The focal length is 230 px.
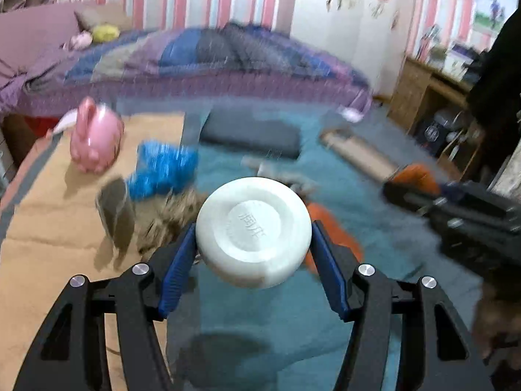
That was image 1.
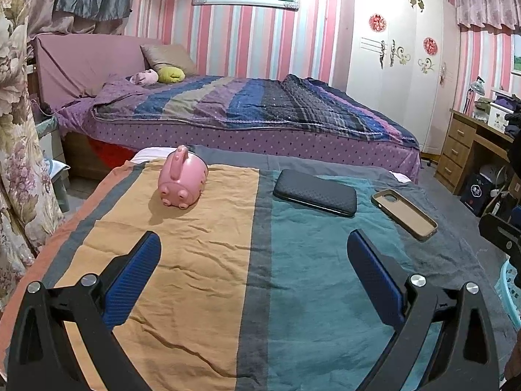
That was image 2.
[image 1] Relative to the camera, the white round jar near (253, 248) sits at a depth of 9.8 centimetres.
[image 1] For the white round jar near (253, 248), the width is 5.6 centimetres.
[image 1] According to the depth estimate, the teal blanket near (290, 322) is 15.7 centimetres from the camera.
